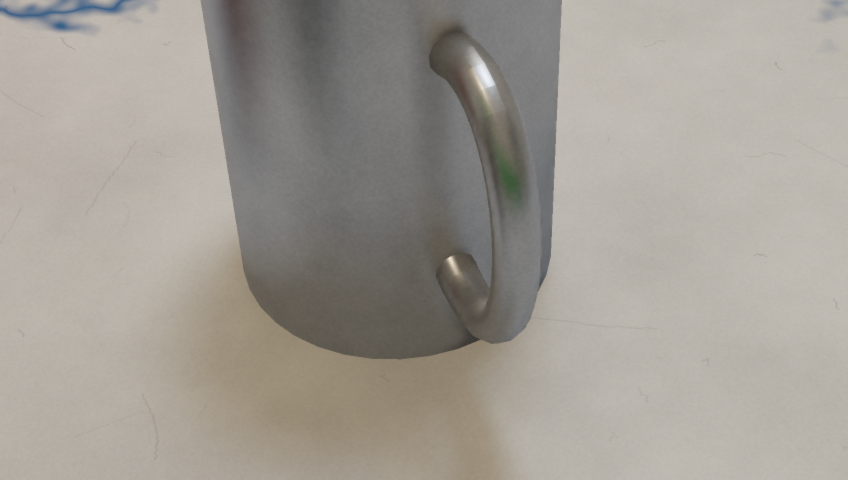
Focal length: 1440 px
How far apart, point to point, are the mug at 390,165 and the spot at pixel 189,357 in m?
Approx. 0.080 m
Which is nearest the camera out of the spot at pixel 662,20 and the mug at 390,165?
The mug at 390,165
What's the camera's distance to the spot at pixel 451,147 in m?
Approx. 0.307 m
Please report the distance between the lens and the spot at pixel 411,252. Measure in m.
Approx. 0.325 m
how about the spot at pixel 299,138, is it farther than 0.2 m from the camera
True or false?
True
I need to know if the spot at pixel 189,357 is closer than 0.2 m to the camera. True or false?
False
